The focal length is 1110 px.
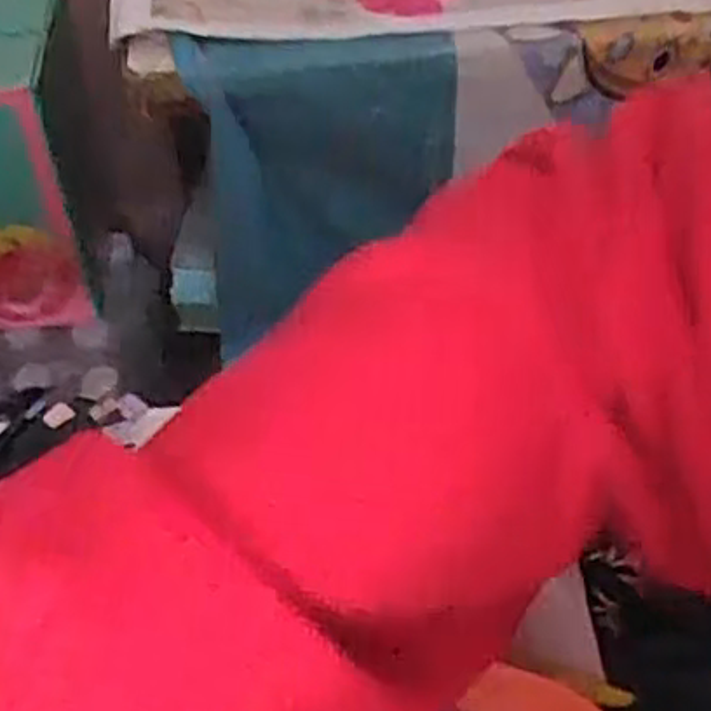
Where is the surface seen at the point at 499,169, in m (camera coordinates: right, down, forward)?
(0.044, -0.056, 0.343)

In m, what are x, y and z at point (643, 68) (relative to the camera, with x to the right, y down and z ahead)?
(0.178, -0.177, 0.704)

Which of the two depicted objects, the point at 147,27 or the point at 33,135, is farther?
the point at 33,135

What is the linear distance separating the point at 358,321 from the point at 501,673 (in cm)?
15.1

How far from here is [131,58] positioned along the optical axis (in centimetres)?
66.7

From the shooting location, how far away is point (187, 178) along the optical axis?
0.970 m

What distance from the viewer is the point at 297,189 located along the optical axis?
729mm

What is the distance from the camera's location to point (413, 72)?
684 millimetres

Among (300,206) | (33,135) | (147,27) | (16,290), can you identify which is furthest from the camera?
(16,290)

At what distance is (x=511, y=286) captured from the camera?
31.0 centimetres

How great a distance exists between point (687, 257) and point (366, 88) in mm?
427

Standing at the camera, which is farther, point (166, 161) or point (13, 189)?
point (166, 161)

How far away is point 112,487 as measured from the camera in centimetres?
29.0

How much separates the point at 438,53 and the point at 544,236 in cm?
39.2

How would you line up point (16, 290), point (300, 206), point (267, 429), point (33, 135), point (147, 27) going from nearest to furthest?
1. point (267, 429)
2. point (147, 27)
3. point (300, 206)
4. point (33, 135)
5. point (16, 290)

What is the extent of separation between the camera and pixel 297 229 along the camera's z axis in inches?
29.81

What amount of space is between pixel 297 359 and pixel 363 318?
2.2cm

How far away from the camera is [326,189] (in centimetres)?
73.0

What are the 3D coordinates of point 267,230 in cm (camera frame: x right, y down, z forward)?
(-6.1, -8.5, 75.9)

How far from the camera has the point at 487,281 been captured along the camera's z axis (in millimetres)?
313

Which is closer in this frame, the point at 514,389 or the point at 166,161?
the point at 514,389

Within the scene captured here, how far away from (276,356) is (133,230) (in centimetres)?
74.0

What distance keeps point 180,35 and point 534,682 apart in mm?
456
